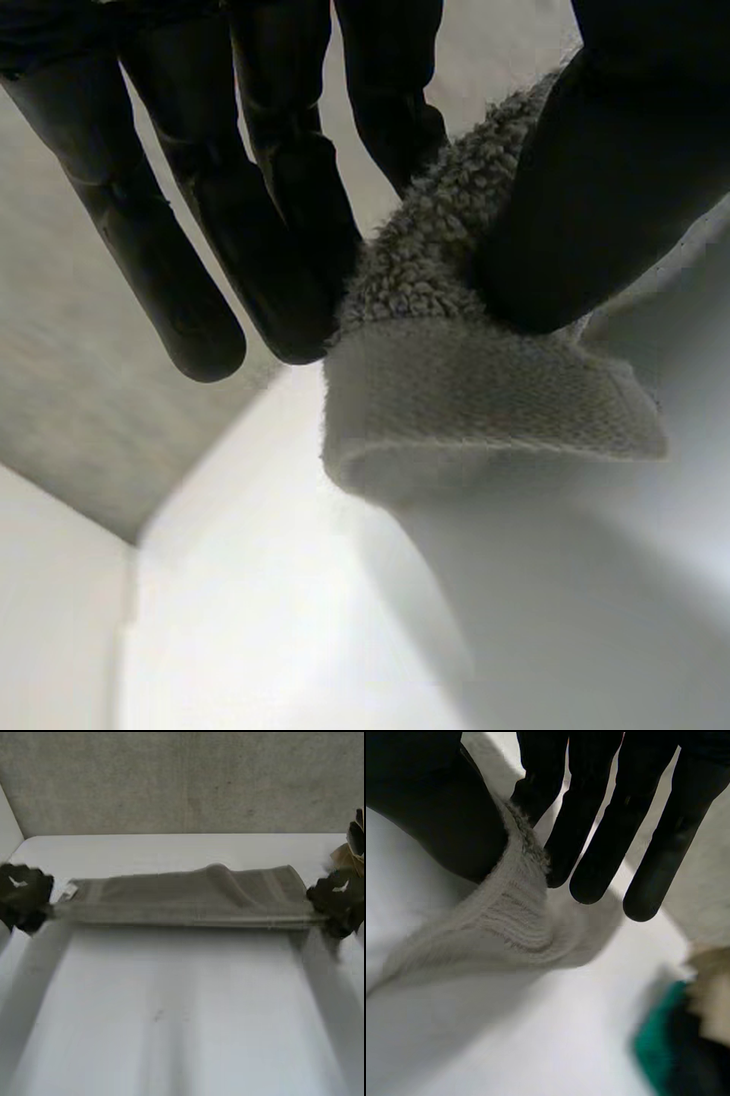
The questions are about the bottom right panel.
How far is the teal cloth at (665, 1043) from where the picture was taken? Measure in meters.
Around 0.263 m.
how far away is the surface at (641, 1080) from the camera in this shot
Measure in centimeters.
It's 27.3 cm away.
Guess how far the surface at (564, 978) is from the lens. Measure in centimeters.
Its depth is about 28.1 cm.
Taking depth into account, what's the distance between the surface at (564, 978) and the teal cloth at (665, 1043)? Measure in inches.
About 4.2 in, straight-line.
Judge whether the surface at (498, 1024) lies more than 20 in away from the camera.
No
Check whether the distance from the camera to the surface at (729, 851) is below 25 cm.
No
